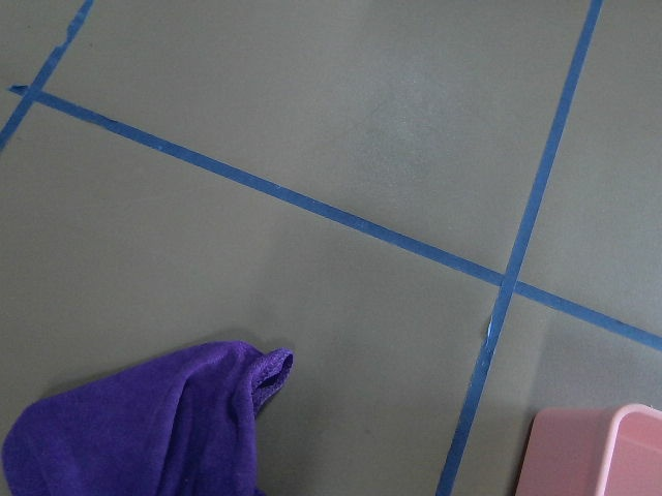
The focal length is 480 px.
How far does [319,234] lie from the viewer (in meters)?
0.363

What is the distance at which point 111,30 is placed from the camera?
392 millimetres

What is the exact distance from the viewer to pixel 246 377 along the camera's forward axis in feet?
1.002

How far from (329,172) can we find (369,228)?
0.055m

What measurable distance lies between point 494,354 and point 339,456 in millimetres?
133

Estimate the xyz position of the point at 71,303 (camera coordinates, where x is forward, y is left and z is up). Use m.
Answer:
(0.341, 0.186, -0.041)

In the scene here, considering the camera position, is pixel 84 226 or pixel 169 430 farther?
pixel 84 226

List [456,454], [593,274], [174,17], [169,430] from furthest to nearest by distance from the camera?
[174,17] → [593,274] → [456,454] → [169,430]

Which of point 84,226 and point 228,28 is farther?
point 228,28

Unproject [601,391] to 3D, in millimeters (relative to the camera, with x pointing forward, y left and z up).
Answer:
(348, -196, -106)

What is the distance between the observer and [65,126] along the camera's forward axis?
14.57 inches

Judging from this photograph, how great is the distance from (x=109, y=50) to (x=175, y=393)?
0.279 m

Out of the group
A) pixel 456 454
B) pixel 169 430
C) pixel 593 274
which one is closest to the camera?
pixel 169 430

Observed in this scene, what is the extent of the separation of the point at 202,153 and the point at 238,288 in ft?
0.363

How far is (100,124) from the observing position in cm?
37.2

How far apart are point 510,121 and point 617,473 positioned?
274 millimetres

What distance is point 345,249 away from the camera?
361 millimetres

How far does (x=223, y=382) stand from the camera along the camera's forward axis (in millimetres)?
312

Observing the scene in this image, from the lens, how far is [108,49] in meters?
0.388

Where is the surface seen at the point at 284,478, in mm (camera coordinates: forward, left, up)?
(324, 32, -158)

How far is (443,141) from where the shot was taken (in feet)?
1.269

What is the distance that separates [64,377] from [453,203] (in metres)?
0.311

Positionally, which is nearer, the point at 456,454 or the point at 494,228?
the point at 456,454
